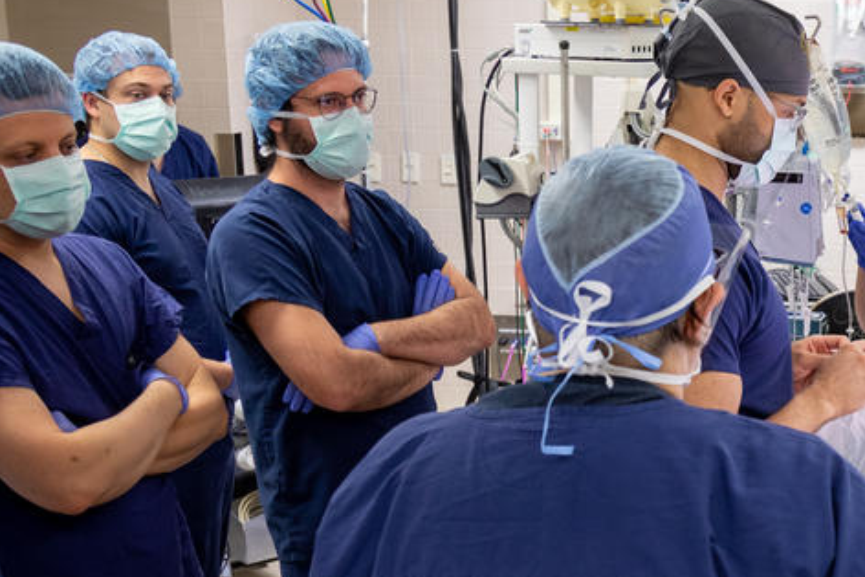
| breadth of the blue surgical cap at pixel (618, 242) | 0.7 feet |
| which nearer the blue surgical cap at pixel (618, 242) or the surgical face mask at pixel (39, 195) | The blue surgical cap |
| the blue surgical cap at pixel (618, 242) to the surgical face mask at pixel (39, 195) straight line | 3.2 feet |
